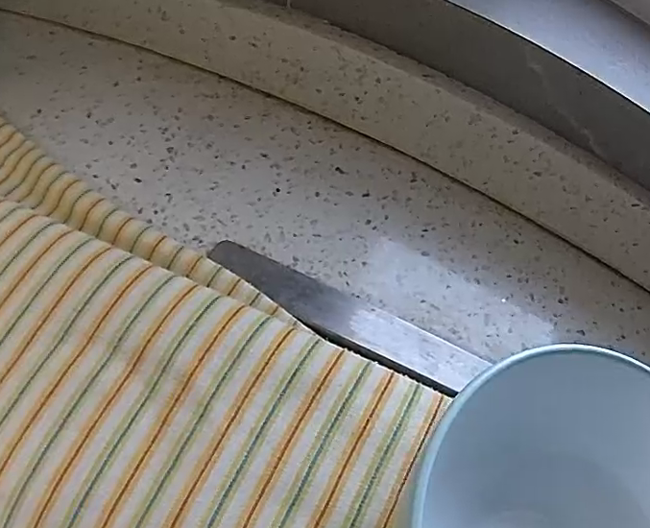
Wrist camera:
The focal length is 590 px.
distance from camera to the spot at 649,310 - 11.2 inches.
direct distance the spot at 589,291–the spot at 53,201 - 10.2 inches.
closer one (the spot at 573,463, the spot at 53,201) - The spot at 573,463.
depth reading for the spot at 589,291 - 11.1 inches.
est. distance the spot at 649,310 to the spot at 573,463 - 6.9 inches.
distance from the spot at 215,150 to the spot at 542,298 - 6.8 inches.
range to the spot at 542,298 - 10.7 inches.
